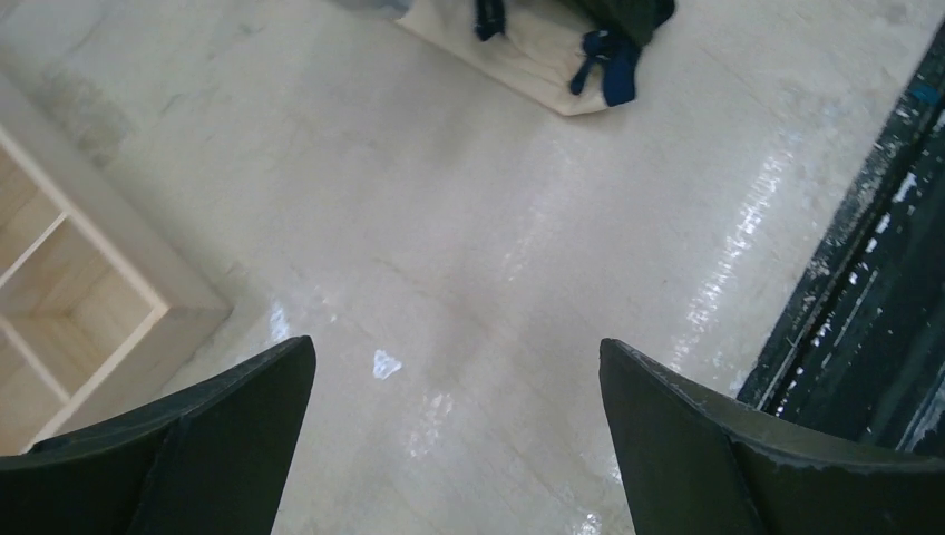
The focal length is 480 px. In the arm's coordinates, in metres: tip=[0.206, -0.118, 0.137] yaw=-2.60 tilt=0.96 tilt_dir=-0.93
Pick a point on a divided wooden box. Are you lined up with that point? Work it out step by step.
Divided wooden box: pixel (109, 311)
Going straight down, the gripper lands at: (494, 338)
Gap right in the picture ≈ -0.240 m
Gap up in the picture ≈ 0.014 m
Picture right, in the arm's axes = (cos(yaw), sin(yaw)) = (cos(-2.60), sin(-2.60)) = (-0.857, -0.516)
Picture up, in the arm's axes = (-sin(yaw), cos(yaw)) = (0.516, -0.857)
Move = gap right × picture right + gap up × picture up = -0.240 × (-0.857, -0.516) + 0.014 × (0.516, -0.857) = (0.213, 0.112) m
Goal = tip + move = (0.206, -0.118) + (0.213, 0.112) = (0.419, -0.006) m
Distance to move = √(0.213² + 0.112²) = 0.241 m
Lined up (within 0.02 m)? 0.241 ≥ 0.02, so no
